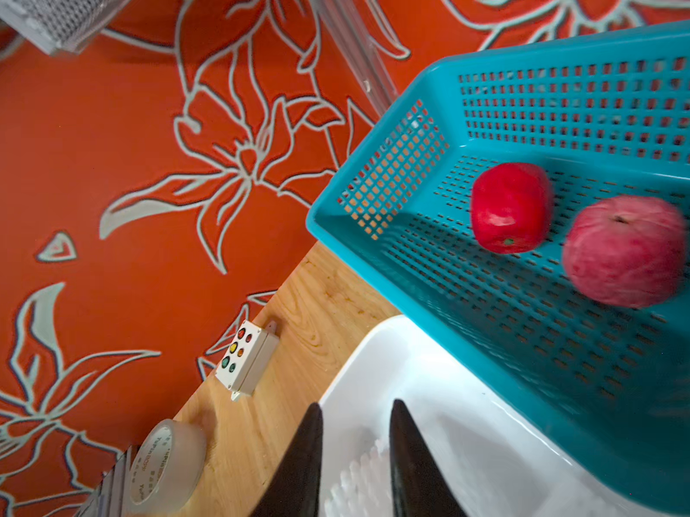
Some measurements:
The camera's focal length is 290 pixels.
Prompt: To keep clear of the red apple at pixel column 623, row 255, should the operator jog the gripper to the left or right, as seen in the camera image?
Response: left

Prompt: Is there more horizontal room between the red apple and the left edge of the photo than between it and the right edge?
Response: yes

